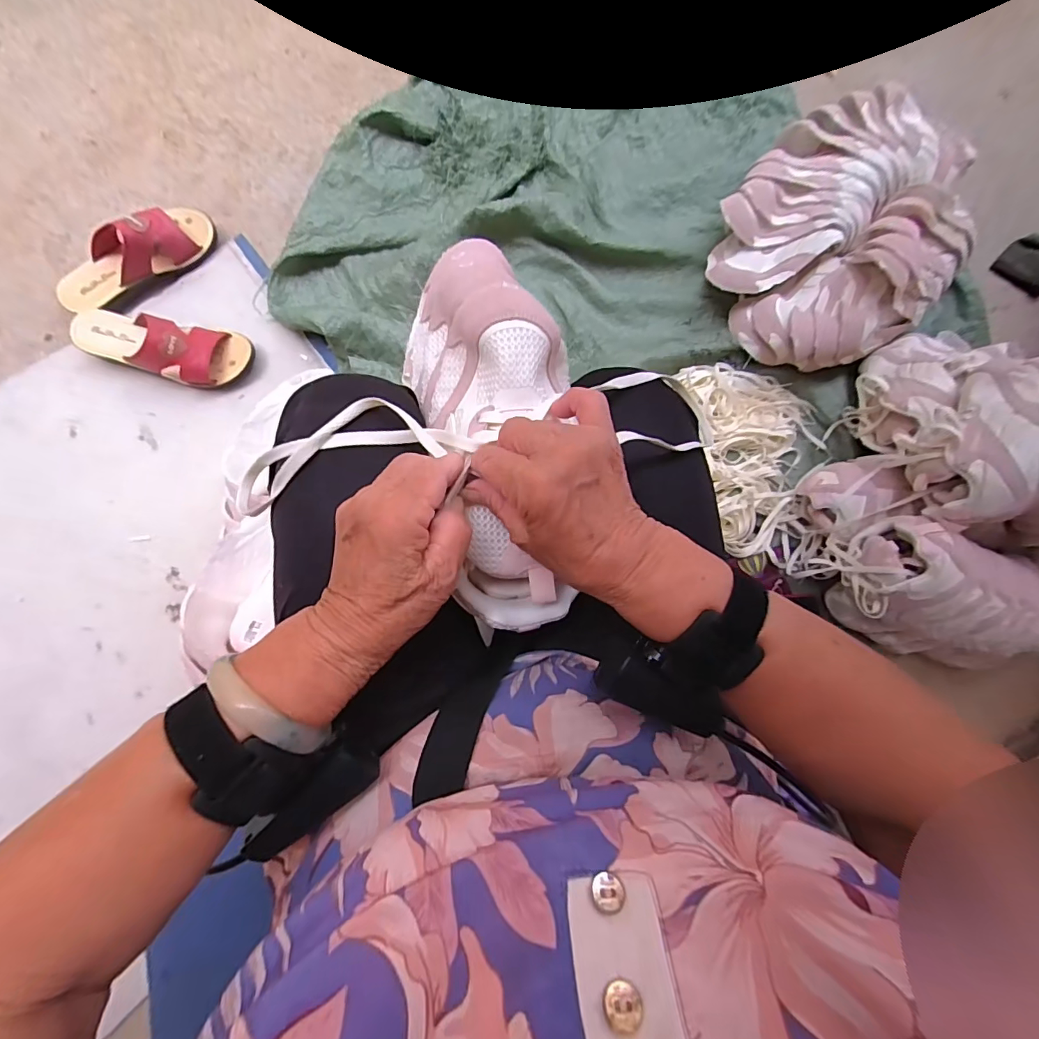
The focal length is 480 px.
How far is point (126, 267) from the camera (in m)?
0.653
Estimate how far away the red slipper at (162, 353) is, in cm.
67.4
